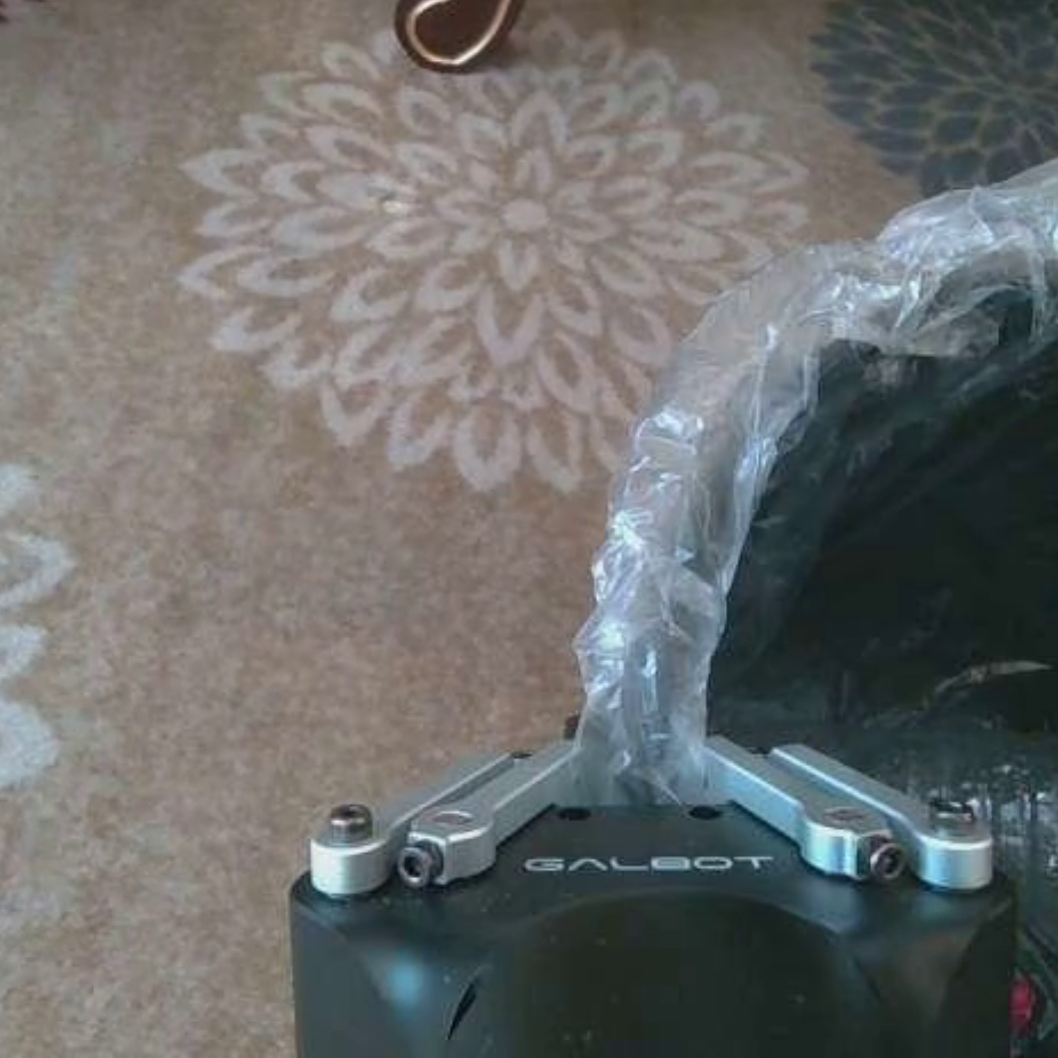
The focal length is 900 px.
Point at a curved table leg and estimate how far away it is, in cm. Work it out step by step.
Position in the image: (460, 5)
Endpoints: (396, 15), (515, 15)
Size in pixels = 515 - 396 = 119 px
True size ≈ 8.9 cm
Distance = focal length · true size / size in pixels = 900 · 8.9 / 119 = 67.3 cm
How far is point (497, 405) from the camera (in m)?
0.56
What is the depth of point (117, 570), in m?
0.48
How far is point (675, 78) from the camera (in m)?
0.73
